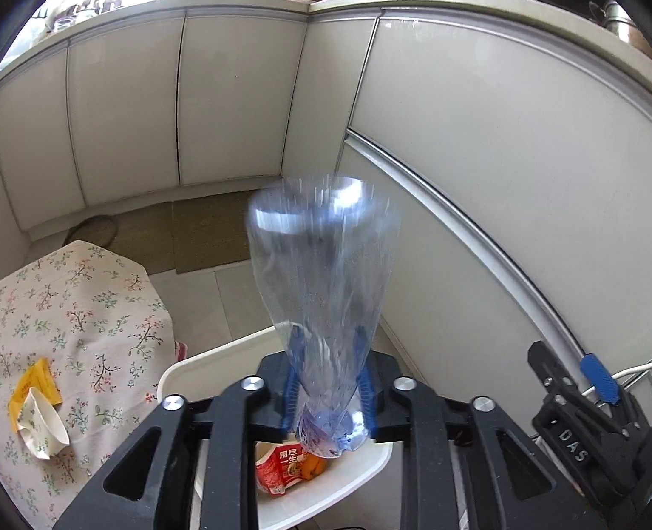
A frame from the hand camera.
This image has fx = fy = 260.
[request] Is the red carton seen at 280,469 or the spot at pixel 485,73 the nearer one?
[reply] The spot at pixel 485,73.
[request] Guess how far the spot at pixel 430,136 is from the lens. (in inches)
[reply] About 14.8 inches.
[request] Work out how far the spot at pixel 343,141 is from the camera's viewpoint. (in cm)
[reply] About 59.3 centimeters.
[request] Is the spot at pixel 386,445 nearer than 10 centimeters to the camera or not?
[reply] No.
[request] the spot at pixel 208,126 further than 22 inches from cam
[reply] Yes.
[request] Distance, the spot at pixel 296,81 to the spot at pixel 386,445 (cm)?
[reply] About 98.6 centimeters.
